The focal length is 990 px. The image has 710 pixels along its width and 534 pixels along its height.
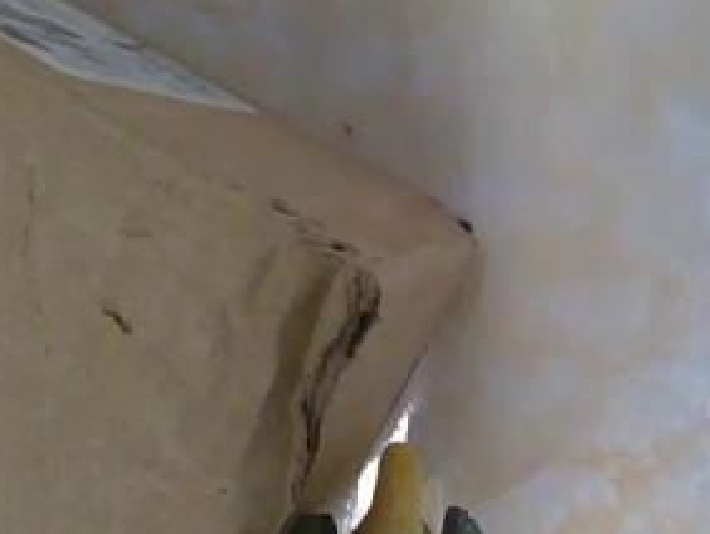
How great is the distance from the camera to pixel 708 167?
188mm

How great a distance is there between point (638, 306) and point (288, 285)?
0.111 m

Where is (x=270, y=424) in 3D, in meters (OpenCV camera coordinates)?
(-0.009, 0.017, 0.104)

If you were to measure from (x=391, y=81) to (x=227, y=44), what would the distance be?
0.033 m

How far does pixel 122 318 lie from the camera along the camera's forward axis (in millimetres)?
103

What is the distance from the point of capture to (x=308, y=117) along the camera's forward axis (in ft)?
0.663

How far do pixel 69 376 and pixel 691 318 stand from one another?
0.423 feet

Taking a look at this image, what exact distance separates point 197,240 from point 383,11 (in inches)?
4.27

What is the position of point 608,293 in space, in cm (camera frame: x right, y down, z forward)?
(5.0, 0.5, 19.4)

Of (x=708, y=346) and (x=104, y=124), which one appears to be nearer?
(x=104, y=124)

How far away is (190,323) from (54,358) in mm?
15

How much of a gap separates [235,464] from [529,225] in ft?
0.350

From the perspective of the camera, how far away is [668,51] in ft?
0.616

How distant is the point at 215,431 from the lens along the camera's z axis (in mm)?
103

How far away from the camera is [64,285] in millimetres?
103

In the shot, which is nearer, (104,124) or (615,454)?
(104,124)

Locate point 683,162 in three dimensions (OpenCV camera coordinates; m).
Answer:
(0.063, -0.020, 0.189)

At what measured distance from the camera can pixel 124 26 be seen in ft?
0.681

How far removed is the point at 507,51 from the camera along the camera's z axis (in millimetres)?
193

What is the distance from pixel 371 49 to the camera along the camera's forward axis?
0.199 meters
